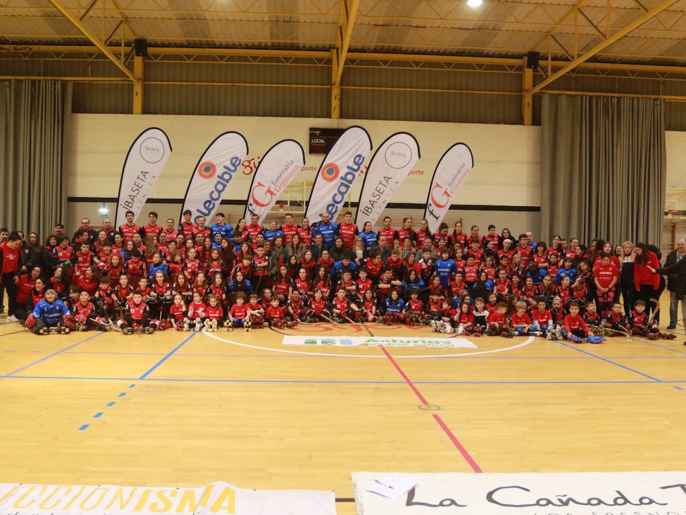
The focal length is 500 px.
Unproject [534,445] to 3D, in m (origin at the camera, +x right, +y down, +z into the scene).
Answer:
(1.53, 1.50, 4.00)

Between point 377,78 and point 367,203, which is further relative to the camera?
point 377,78

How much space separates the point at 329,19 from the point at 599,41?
9236 millimetres

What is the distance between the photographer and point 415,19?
1489 centimetres

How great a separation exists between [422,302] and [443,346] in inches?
104

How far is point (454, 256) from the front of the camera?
11.8 metres

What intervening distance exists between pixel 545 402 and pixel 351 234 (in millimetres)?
7857

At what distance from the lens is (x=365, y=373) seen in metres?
6.24

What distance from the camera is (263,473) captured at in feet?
11.2

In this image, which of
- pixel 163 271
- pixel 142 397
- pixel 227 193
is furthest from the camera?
pixel 227 193

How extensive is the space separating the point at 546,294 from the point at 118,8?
13.8 meters

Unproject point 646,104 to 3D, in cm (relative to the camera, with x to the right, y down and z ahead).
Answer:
(1130, -567, 1863)

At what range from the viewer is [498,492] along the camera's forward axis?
3161mm

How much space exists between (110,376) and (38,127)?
1499 centimetres

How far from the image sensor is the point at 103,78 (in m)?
17.2

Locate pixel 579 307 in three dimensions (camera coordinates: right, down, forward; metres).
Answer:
(4.67, 0.98, 9.87)

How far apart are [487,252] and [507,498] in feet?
29.9

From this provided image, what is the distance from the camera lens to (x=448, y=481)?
3.30 metres

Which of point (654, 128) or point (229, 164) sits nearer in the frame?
point (229, 164)

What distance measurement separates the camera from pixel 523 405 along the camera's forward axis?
506 cm

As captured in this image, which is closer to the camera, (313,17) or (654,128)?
(313,17)

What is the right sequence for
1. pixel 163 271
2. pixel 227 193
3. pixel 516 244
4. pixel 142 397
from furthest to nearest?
pixel 227 193 > pixel 516 244 > pixel 163 271 > pixel 142 397

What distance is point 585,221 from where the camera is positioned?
1822 centimetres
